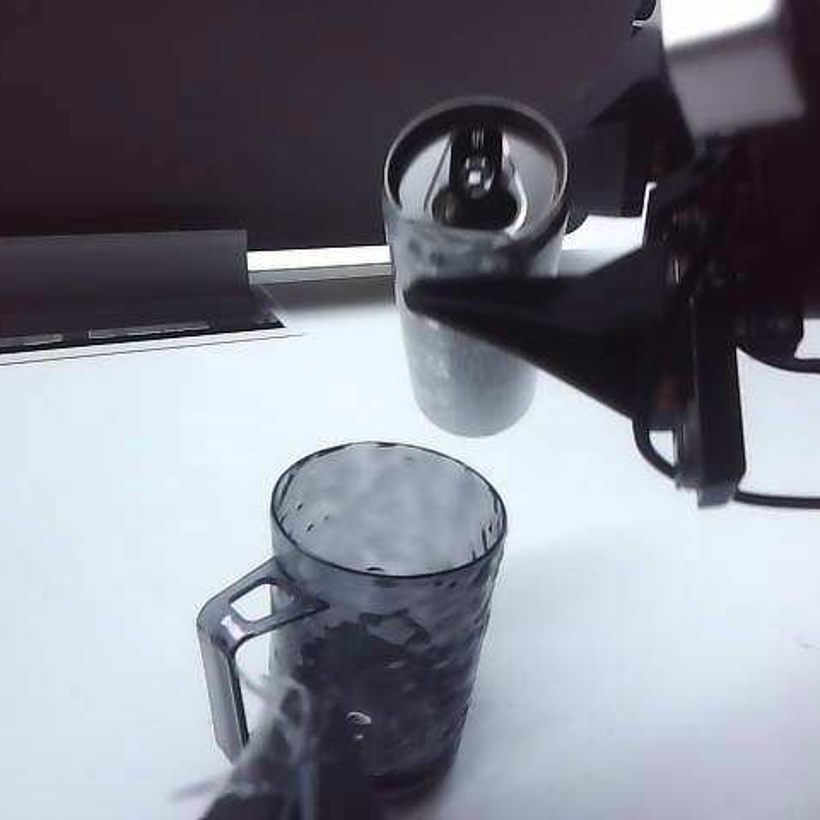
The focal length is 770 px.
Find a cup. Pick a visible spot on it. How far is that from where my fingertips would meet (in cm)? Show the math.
Where the fingertips would meet: pixel (309, 722), depth ≈ 9.5 cm
Cup: pixel (388, 530), depth ≈ 29.4 cm
Forward = object depth - fingertip depth = 29.4 - 9.5 = 19.9 cm
Right of the fingertips ≈ 1.1 cm
Down from the fingertips ≈ 0.7 cm
Total distance = sqrt(forward^2 + right^2 + down^2) = sqrt(19.9^2 + 1.1^2 + 0.7^2) = 19.9 cm
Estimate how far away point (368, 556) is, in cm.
29.9
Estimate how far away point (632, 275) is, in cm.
21.9
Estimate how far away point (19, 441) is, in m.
0.437
